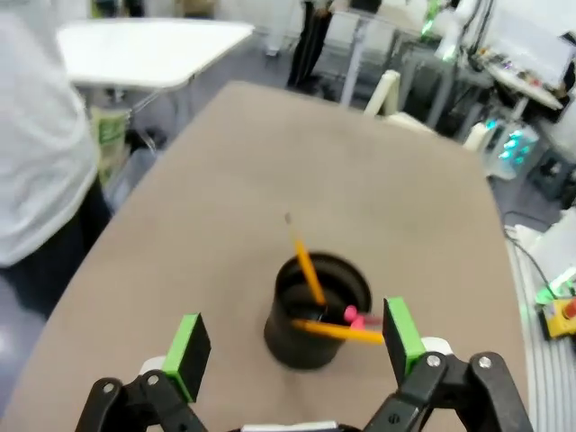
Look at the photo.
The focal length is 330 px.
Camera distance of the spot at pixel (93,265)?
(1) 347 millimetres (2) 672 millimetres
1
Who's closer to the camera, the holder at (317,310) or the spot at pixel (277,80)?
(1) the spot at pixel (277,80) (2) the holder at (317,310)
2
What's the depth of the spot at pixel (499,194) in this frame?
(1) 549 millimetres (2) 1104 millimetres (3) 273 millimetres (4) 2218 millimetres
4
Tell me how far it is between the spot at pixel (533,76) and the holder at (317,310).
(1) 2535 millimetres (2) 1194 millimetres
1
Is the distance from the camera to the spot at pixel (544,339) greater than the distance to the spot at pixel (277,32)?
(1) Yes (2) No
2
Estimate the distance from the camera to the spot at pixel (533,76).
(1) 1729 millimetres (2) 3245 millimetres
1
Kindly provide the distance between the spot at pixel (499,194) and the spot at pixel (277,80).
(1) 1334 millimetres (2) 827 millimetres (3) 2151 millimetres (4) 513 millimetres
3
